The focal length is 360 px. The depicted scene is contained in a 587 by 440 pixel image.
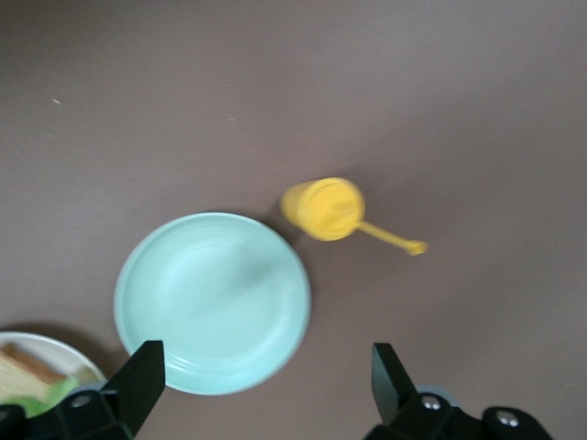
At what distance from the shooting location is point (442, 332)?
1.486 feet

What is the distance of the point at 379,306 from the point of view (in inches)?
17.15

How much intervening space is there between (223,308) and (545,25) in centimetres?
52.3

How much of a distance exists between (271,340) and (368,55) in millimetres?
345

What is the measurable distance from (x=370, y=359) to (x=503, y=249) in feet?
0.730

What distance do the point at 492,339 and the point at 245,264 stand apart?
13.48 inches

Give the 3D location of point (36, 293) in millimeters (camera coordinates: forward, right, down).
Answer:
(371, -274, 76)

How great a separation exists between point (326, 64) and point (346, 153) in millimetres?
102

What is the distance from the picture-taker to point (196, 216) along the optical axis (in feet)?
1.194

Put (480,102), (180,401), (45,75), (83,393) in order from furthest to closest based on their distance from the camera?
1. (480,102)
2. (180,401)
3. (45,75)
4. (83,393)

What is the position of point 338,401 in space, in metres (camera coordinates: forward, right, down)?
(0.438, 0.053, 0.224)

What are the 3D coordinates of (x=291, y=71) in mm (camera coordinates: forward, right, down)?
(394, -5, -168)

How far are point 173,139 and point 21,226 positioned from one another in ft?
0.589

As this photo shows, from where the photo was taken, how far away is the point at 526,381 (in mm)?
480

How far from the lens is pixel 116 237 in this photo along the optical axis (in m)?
0.379

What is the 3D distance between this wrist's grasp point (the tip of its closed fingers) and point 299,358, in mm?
282

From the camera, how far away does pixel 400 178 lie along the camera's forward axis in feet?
1.392

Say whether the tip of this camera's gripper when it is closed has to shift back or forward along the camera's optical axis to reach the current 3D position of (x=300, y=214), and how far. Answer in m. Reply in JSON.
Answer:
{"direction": "forward", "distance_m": 0.115}

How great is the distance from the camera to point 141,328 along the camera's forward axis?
37.8 cm

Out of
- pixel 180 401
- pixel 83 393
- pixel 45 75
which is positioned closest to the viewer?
pixel 83 393

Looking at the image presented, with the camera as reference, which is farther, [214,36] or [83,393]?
[214,36]

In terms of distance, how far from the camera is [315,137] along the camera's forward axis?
1.326 ft

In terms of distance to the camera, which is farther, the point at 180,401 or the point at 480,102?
the point at 480,102

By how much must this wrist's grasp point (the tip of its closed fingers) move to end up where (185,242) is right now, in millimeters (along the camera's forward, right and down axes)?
(216, -107, -38)

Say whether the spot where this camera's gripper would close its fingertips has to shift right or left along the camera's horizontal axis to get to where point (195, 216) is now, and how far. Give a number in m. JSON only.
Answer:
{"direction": "left", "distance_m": 0.092}

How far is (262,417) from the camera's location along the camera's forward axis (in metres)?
0.424

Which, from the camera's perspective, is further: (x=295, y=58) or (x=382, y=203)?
(x=382, y=203)
